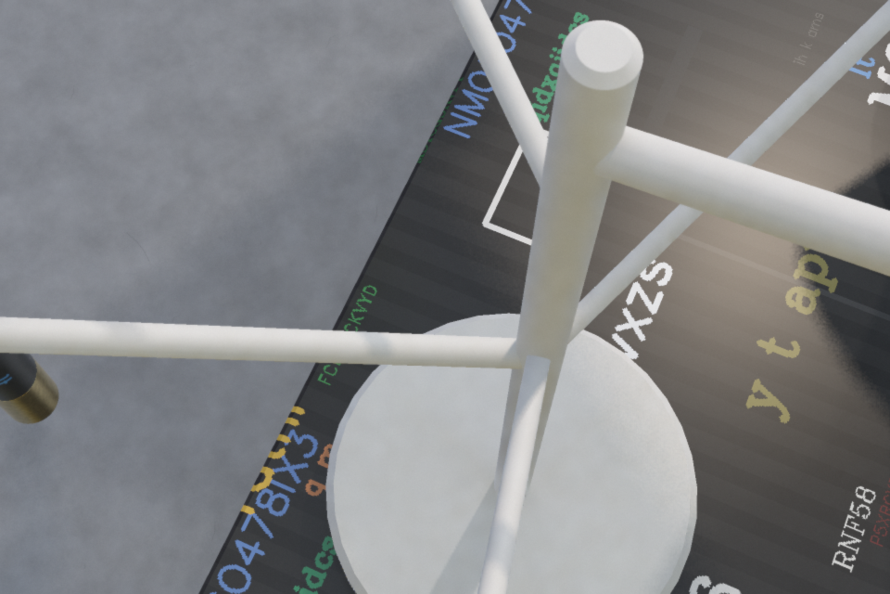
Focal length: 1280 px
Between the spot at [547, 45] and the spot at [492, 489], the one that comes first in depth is the spot at [492, 489].
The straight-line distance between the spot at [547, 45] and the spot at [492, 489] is 20 cm.
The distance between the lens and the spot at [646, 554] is 45 cm.
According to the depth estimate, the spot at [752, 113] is 54 cm from the camera.
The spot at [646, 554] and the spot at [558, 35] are 23 cm apart.
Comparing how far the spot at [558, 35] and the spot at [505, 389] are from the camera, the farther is the spot at [558, 35].
